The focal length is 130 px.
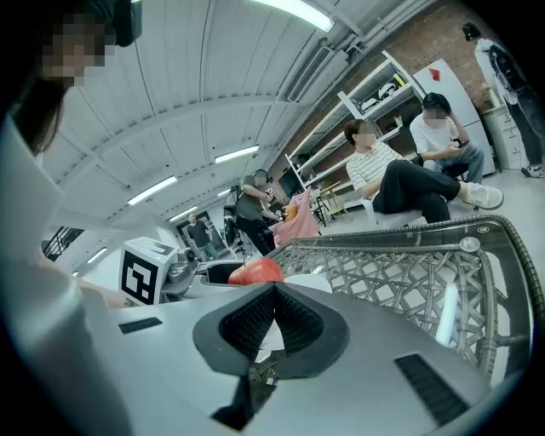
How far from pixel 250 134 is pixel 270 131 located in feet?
2.197

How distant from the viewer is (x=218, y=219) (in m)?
4.796

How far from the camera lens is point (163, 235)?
3.712m

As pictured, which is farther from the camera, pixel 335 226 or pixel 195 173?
pixel 195 173

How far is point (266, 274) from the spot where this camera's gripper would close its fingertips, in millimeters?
49

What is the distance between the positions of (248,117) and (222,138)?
77.2cm

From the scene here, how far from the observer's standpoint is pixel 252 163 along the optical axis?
4.776 m

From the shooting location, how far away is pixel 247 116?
2378 millimetres

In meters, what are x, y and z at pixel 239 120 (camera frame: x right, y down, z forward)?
(-0.787, -2.178, 2.393)

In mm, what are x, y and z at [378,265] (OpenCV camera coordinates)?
(178, 81, 179)

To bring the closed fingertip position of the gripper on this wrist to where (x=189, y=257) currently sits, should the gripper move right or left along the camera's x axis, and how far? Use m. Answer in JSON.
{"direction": "left", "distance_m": 0.123}

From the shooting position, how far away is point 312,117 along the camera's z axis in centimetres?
275.0

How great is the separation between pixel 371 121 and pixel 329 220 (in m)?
2.226

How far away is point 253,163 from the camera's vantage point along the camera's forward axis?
4798 mm

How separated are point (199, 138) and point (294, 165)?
2483 millimetres

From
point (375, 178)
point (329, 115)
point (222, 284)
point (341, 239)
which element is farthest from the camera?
point (329, 115)

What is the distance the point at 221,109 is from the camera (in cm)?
166.4

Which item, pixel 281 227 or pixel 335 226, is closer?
pixel 281 227

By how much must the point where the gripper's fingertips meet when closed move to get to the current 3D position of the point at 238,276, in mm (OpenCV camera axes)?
(-42, 25, 55)

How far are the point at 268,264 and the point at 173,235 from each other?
6.005m

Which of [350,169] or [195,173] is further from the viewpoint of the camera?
[195,173]

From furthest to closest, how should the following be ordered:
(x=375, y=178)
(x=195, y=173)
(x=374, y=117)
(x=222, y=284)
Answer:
(x=195, y=173) > (x=374, y=117) > (x=375, y=178) > (x=222, y=284)

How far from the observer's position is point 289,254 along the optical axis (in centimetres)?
44.3

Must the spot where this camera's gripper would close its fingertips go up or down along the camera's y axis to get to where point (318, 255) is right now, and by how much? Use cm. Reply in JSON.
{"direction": "down", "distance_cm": 4.8}

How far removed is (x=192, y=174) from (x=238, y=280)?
400.9 centimetres

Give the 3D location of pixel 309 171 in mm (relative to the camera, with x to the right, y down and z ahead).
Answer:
(1005, -1371, 3561)

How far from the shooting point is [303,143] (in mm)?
2720
